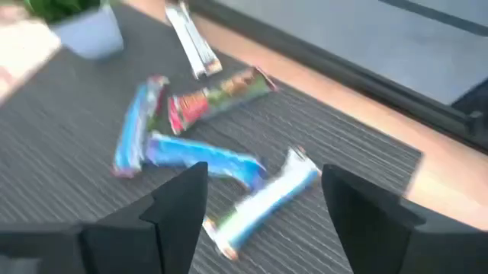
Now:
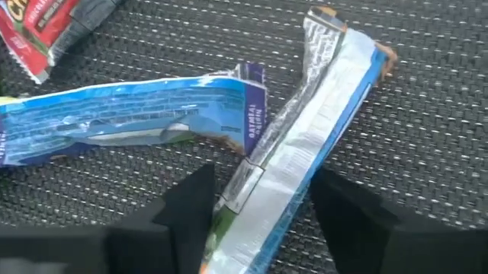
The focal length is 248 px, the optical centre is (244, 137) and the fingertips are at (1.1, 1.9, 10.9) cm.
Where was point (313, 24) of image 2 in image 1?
[293, 153]
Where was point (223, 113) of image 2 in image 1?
[246, 174]
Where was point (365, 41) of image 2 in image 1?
[309, 167]
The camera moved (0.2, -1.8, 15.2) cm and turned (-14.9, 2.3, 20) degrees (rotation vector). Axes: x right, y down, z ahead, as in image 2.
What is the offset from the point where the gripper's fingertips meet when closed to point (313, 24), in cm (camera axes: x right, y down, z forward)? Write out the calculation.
Same point in image 1: (293, 153)
Lens distortion: small
With the camera's turn undone = (293, 153) rotated by (14.9, -2.3, -20) degrees = (275, 73)
Shift in y = 73 - 24 = 49 px
Pixels from centre = 73 - 137 = -64 px
Depth = (focal length × move down - pixels from centre × move ahead) / shift = (248 × (-1.8) - (-64) × 15.2) / 49 = (-446.4 - (-972.8)) / 49 = 526.4 / 49 = 10.7 cm
Right of the camera = (x - centre x) × depth / focal length = (313 - 244) × 10.7 / 248 = 3.0 cm
Down from the camera = (y - centre y) × depth / focal length = (24 - 137) × 10.7 / 248 = -4.9 cm
From the fingertips = (right, down, depth) - fingertips = (3.0, -4.9, 10.7) - (1.1, 1.9, 10.9) = (1.9, -6.8, -0.2) cm
If I closed now, would that point be between the fingertips? no
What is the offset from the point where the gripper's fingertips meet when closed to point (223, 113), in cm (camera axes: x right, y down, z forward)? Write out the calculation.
Same point in image 1: (246, 174)
Lens distortion: small, but there's too little parallax to triangulate reliably
Depth ≈ 10.3 cm
Right of the camera = (x - centre x) × depth / focal length = (223 - 244) × 10.3 / 248 = -0.9 cm
Down from the camera = (y - centre y) × depth / focal length = (113 - 137) × 10.3 / 248 = -1.0 cm
From the fingertips = (right, down, depth) - fingertips = (-0.9, -1.0, 10.3) - (1.1, 1.9, 10.9) = (-2.0, -2.9, -0.6) cm
If I closed now, would that point be between the fingertips? no
